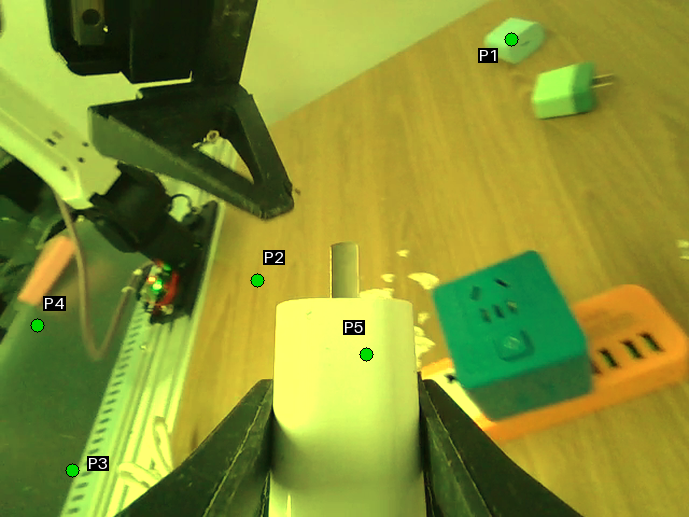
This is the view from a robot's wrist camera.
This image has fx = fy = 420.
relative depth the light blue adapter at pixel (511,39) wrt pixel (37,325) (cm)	-28.2
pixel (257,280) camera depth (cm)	47.1
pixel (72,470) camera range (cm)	44.8
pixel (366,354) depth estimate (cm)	7.4
